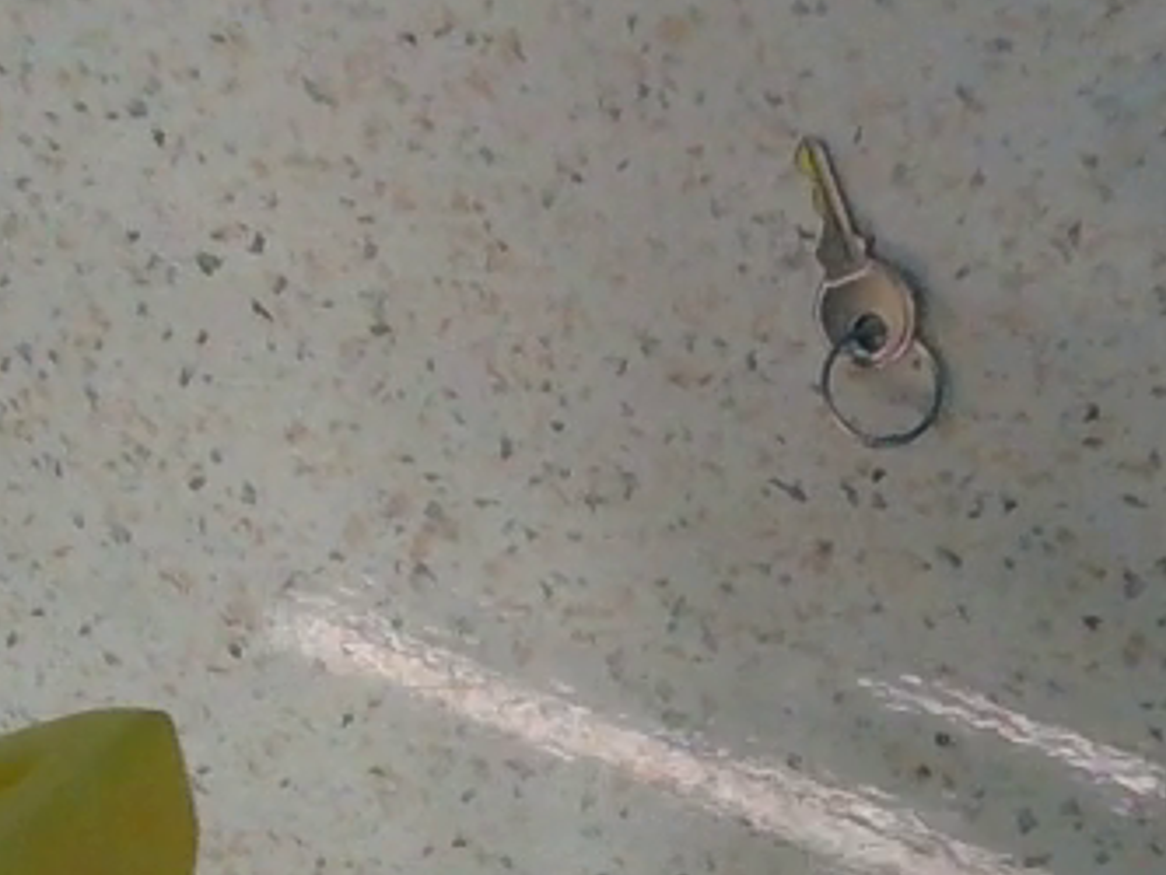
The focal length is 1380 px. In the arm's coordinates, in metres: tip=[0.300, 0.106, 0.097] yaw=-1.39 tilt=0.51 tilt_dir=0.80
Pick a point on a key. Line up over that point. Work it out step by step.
Key: pixel (870, 313)
Spot straight below the gripper: (952, 503)
Gap right in the picture ≈ -0.010 m
Gap up in the picture ≈ 0.024 m
Picture right, in the arm's axes = (cos(yaw), sin(yaw)) = (cos(-1.39), sin(-1.39)) = (0.180, -0.984)
Picture up, in the arm's axes = (-sin(yaw), cos(yaw)) = (0.984, 0.180)
Move = gap right · picture right + gap up · picture up = -0.010 · (0.180, -0.984) + 0.024 · (0.984, 0.180) = (0.022, 0.014) m
Goal = tip + move = (0.300, 0.106) + (0.022, 0.014) = (0.322, 0.120) m
Length of the move = √(0.022² + 0.014²) = 0.026 m
Lined up before the move (within 0.02 m)? 0.026 ≥ 0.02, so no
